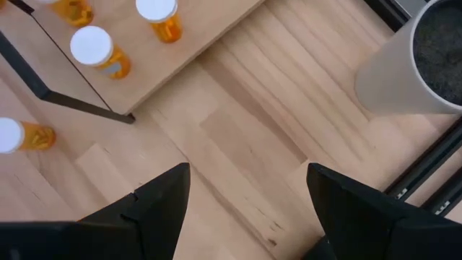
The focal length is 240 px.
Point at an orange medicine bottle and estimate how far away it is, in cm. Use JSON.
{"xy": [95, 51], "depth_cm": 26.0}
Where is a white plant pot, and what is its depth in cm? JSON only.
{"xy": [393, 92], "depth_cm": 28.5}
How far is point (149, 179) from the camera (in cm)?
35.9
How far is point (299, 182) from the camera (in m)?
0.363
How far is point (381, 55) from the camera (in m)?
0.298
